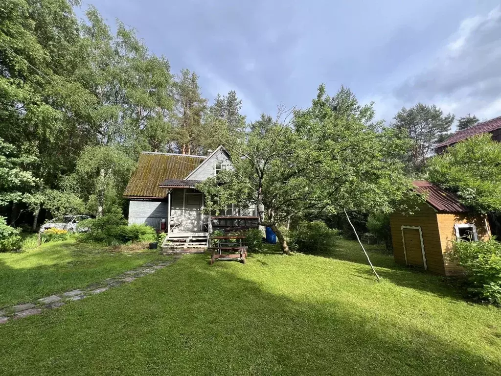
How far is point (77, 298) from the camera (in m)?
4.75
